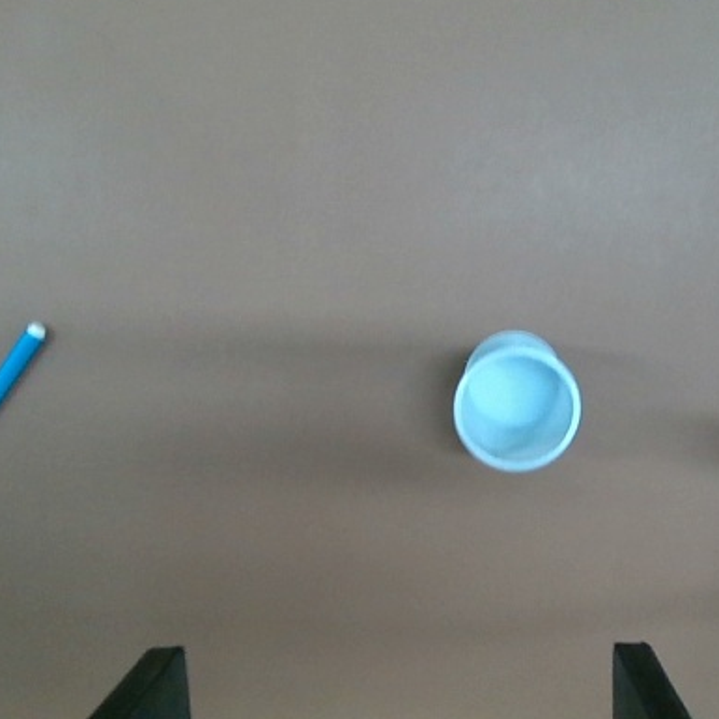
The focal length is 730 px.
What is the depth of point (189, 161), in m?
0.588
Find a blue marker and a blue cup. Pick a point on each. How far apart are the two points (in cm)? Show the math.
Blue marker: pixel (30, 342), depth ≈ 61.3 cm
Blue cup: pixel (516, 404), depth ≈ 59.3 cm
Gap in the image plane ≈ 41.5 cm
Depth gap = 61.3 - 59.3 = 2.0 cm
Straight-line distance = √(gap in the image plane² + depth gap²) = √(41.5² + 2.0²) = 41.5 cm
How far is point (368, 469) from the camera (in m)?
0.632
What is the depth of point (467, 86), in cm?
56.6
